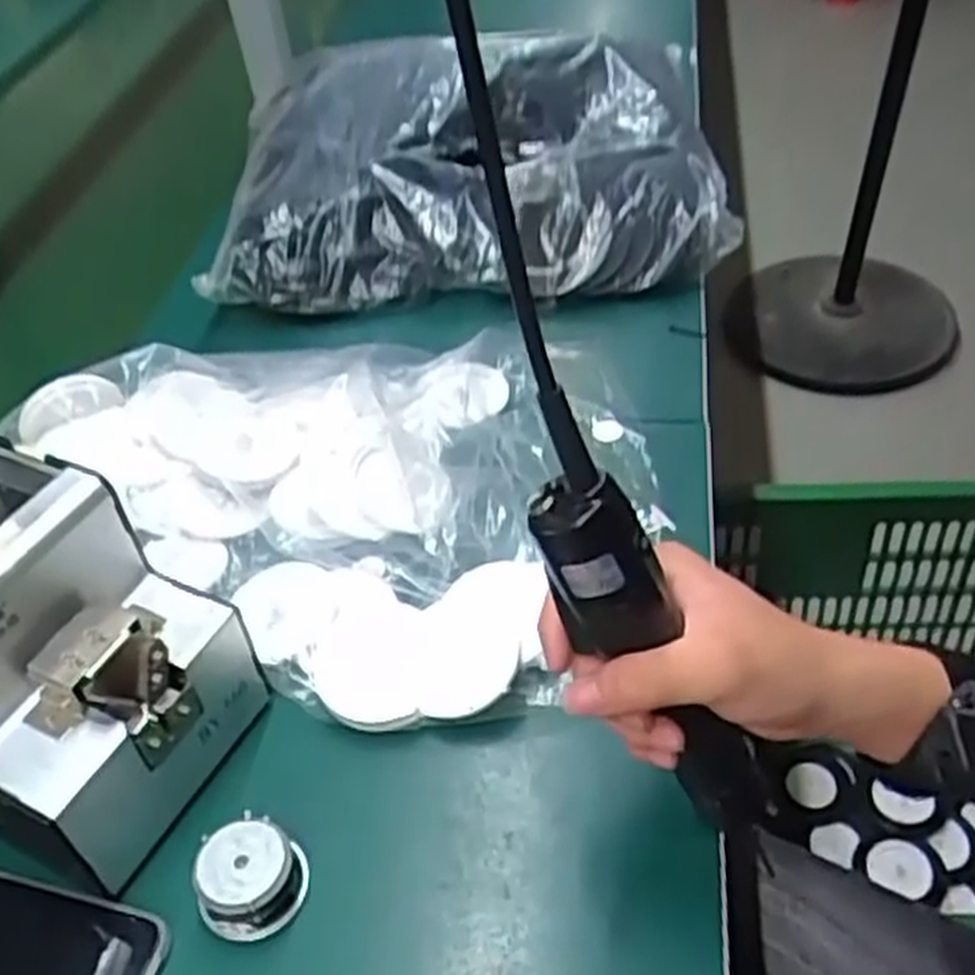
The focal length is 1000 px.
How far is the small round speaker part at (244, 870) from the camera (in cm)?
45.6
